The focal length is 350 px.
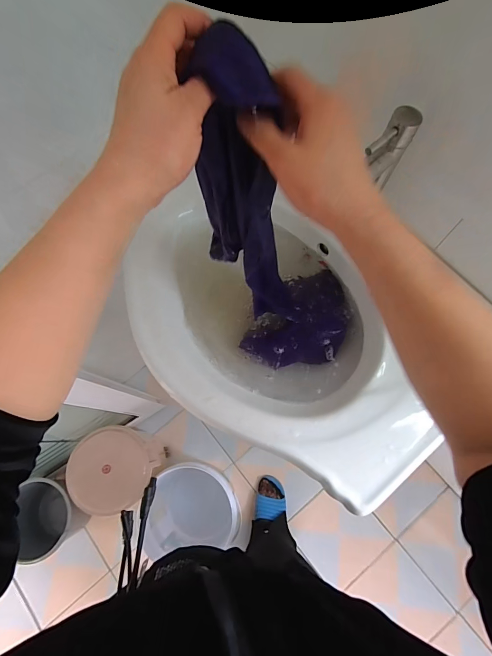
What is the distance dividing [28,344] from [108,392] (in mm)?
892

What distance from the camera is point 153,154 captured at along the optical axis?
20.1 centimetres

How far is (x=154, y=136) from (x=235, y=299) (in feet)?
1.156

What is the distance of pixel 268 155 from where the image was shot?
234 millimetres

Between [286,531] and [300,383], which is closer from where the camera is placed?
[300,383]

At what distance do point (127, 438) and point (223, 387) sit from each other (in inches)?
23.29

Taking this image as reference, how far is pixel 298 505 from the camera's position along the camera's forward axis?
1.102 m

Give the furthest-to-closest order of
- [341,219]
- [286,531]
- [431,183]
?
[286,531] → [431,183] → [341,219]

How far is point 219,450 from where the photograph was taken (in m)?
1.162

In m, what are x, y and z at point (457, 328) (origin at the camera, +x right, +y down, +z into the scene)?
(0.138, 0.000, 0.225)

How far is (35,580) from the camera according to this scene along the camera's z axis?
3.260 feet

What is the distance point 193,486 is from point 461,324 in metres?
1.115

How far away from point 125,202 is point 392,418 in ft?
1.303

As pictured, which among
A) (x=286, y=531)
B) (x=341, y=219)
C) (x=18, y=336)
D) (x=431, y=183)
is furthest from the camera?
(x=286, y=531)

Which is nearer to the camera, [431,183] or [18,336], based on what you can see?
[18,336]

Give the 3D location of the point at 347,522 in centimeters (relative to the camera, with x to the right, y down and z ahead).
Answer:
(32.0, 61.3, 108.8)

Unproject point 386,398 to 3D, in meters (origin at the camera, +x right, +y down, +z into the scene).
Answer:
(0.182, 0.092, 0.447)

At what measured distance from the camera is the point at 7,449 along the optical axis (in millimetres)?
206

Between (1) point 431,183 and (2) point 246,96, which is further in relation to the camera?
(1) point 431,183

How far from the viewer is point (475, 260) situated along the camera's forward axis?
0.478m

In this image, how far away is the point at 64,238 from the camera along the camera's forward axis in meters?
0.206

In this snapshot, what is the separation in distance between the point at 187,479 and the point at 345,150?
3.753ft

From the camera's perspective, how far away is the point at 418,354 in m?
0.249
